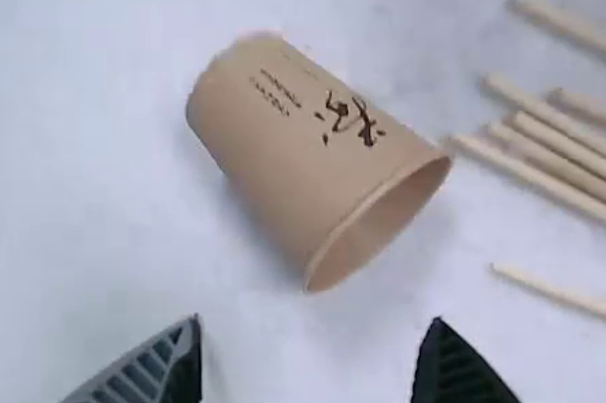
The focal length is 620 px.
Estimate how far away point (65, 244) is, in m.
0.34
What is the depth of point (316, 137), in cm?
21.5
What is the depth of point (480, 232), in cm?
24.8
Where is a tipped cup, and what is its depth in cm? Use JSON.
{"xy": [314, 163], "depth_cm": 21.0}
